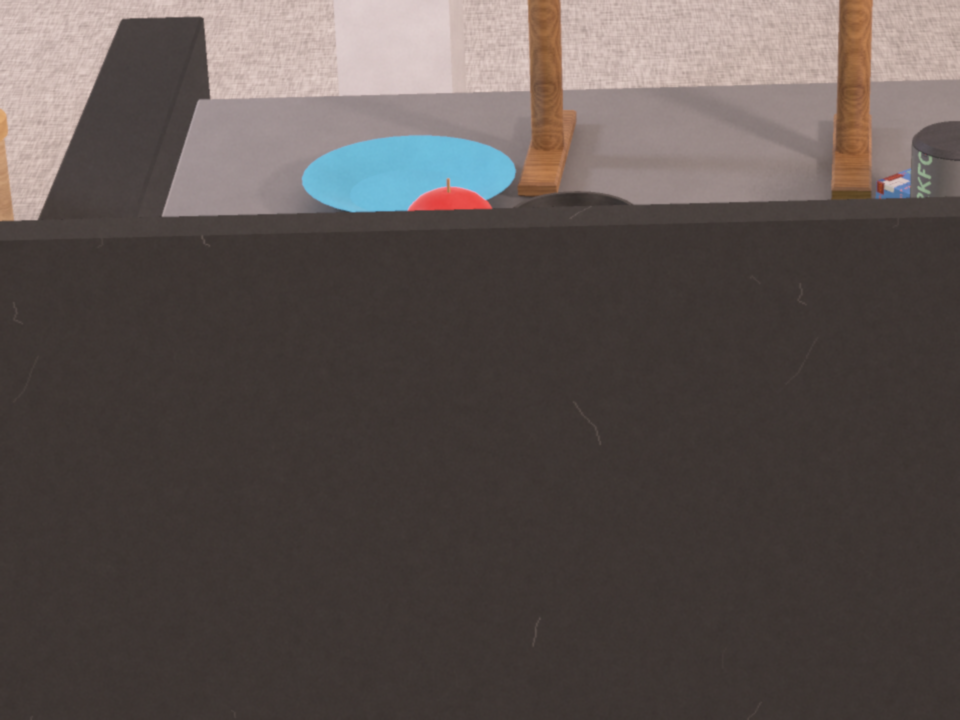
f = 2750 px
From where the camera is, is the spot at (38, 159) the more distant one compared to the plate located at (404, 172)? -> yes
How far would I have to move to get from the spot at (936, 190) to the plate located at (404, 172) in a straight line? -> 48 cm
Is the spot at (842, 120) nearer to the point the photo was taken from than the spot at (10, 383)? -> no
